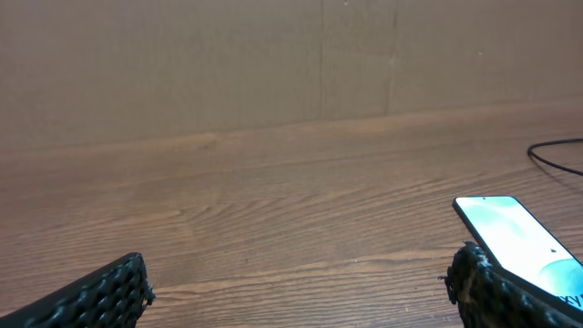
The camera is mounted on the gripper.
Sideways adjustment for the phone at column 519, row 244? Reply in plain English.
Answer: The arm's lateral step to align the jaws with the phone at column 519, row 244 is 9.2 inches right.
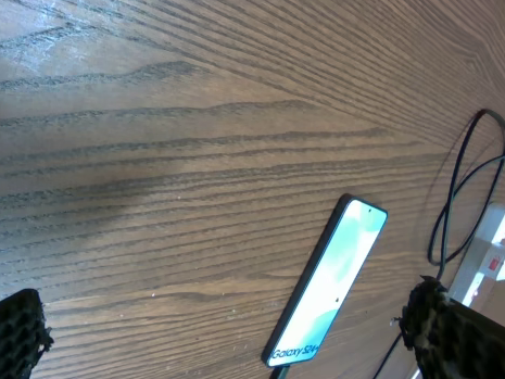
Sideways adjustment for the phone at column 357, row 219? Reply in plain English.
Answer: The arm's lateral step to align the jaws with the phone at column 357, row 219 is 4.5 inches right.
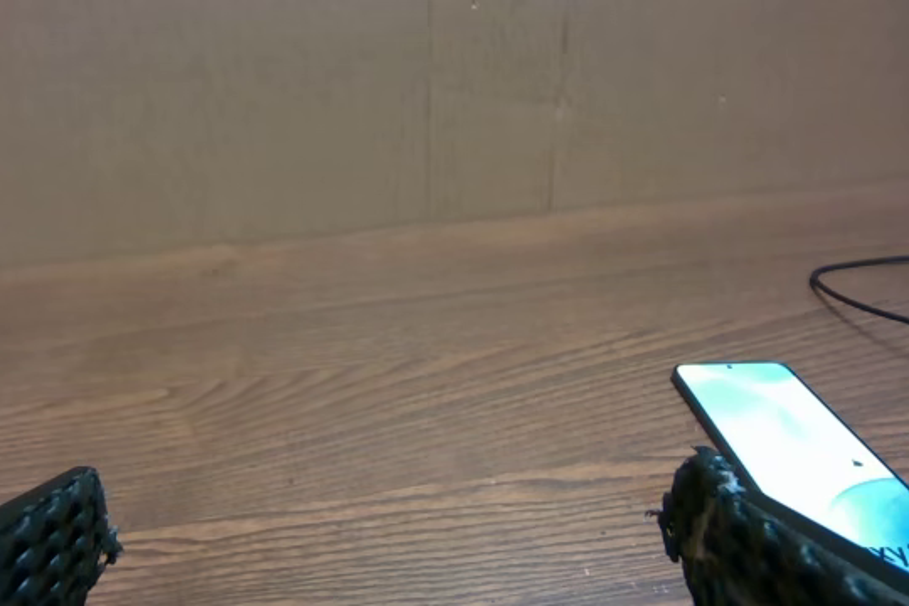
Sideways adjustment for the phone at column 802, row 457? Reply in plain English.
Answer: The arm's lateral step to align the jaws with the phone at column 802, row 457 is 9.3 inches right.
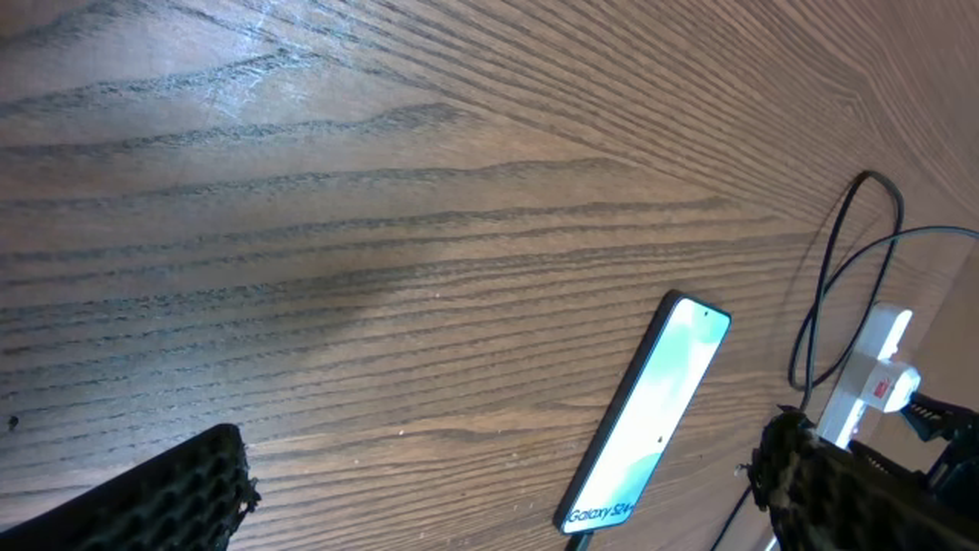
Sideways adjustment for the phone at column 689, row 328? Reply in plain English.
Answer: The arm's lateral step to align the jaws with the phone at column 689, row 328 is 4.4 inches right.
